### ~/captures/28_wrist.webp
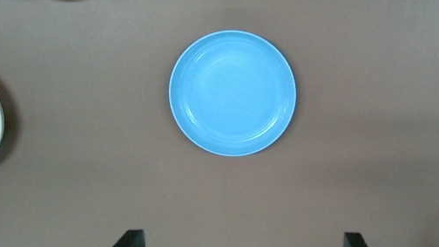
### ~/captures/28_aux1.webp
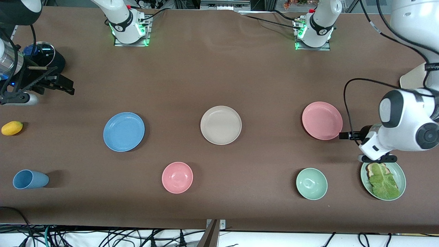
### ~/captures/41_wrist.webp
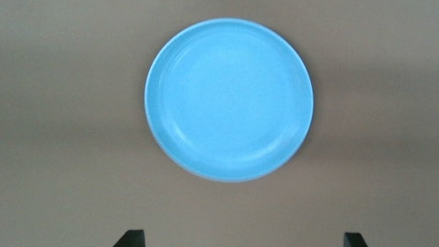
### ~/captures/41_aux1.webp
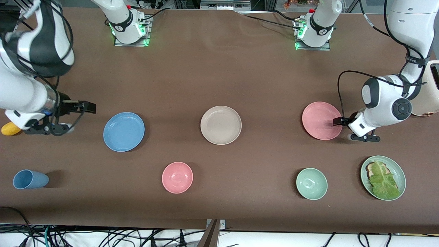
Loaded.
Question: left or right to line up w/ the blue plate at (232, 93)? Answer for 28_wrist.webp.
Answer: left

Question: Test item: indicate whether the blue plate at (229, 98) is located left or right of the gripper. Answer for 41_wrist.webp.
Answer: left

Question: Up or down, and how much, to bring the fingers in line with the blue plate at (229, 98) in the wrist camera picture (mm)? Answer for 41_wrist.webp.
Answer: up: 53 mm

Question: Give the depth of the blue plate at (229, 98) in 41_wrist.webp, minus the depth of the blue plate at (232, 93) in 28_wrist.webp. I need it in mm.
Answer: -130 mm

